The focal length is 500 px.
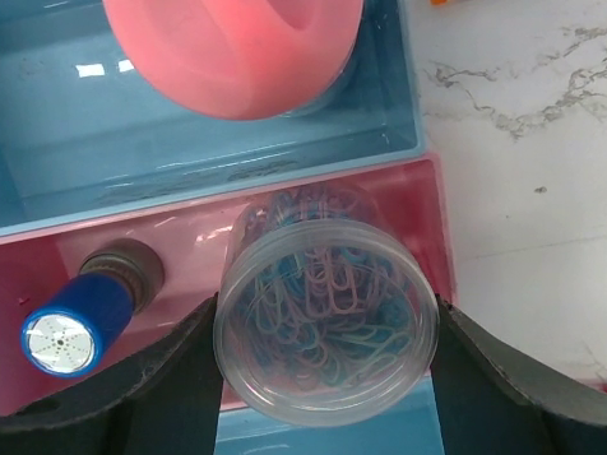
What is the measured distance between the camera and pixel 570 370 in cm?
24.4

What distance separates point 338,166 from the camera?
0.461 ft

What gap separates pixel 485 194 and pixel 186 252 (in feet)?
0.45

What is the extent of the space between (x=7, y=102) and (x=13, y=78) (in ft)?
0.03

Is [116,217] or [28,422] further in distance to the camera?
[116,217]

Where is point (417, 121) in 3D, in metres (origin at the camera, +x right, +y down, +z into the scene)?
(0.031, -0.029, 0.136)

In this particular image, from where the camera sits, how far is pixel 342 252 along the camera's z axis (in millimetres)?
130

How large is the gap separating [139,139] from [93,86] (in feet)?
0.09

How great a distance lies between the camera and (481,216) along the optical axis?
0.22 metres

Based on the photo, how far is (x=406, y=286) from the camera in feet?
0.43

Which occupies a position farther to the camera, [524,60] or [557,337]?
[557,337]

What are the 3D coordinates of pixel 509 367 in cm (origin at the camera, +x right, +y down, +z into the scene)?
(3.8, 2.6, 8.9)

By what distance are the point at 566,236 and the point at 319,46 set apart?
19.0 centimetres

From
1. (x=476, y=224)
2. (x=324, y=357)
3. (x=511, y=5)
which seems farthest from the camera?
(x=476, y=224)

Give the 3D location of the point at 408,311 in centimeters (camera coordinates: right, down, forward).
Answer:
(2.8, 2.3, 13.3)

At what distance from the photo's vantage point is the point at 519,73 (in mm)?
200

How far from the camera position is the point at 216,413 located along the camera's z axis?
0.13 metres

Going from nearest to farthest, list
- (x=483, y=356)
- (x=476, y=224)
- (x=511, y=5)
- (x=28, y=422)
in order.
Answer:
(x=28, y=422), (x=483, y=356), (x=511, y=5), (x=476, y=224)

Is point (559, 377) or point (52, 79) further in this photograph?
point (52, 79)

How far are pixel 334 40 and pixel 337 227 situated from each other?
6.0cm

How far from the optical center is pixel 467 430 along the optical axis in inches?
3.99

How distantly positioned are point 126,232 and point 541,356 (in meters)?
0.21

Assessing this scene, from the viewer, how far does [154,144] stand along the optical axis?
0.21 m
